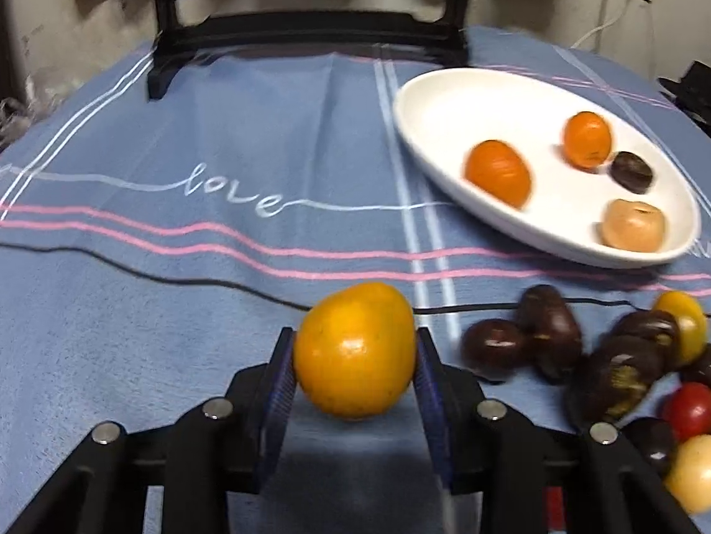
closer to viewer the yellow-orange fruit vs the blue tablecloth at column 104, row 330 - The yellow-orange fruit
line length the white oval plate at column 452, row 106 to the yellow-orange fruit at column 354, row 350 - 11 inches
